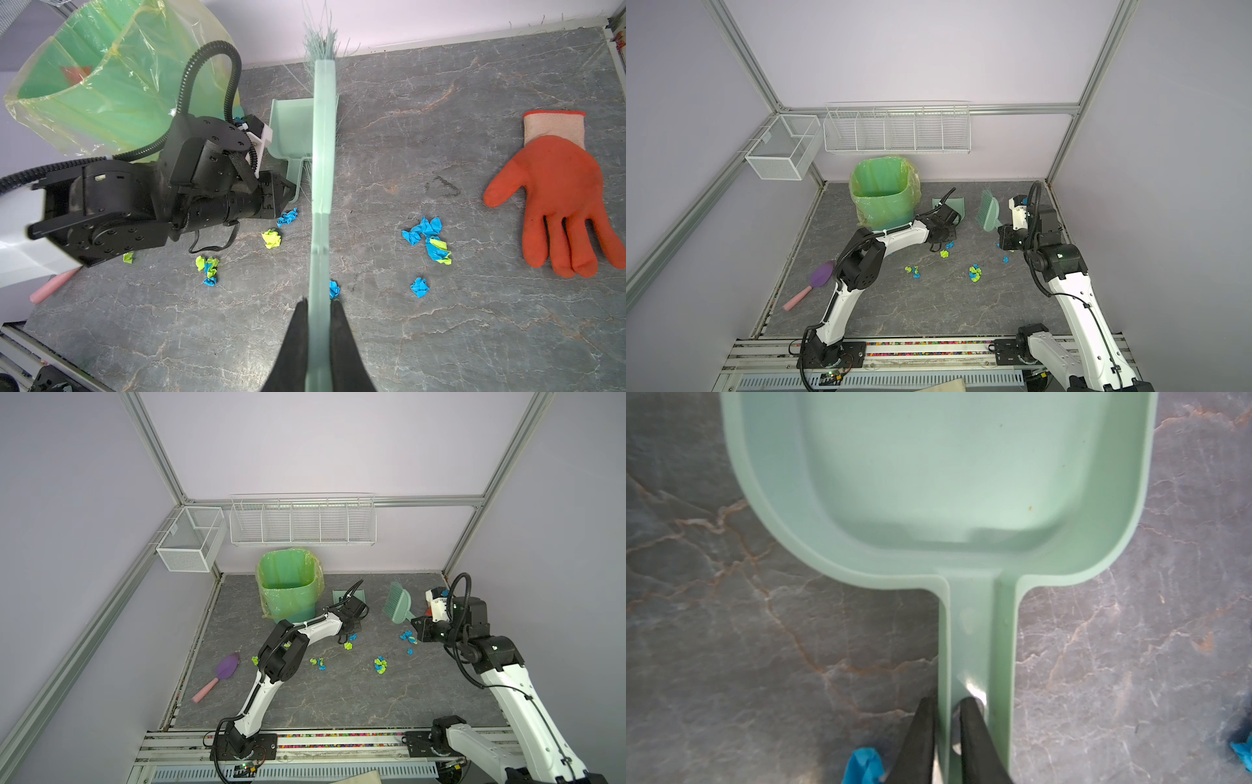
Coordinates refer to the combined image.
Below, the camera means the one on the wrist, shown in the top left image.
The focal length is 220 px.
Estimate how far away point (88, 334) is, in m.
0.452
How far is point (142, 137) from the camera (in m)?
0.340
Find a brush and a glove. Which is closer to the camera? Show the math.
Brush: at (323, 153), depth ≈ 9.4 cm
Glove: at (562, 190), depth ≈ 28.1 cm
Depths: 9.4 < 28.1
Closer to the camera: brush
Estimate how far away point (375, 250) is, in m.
0.344
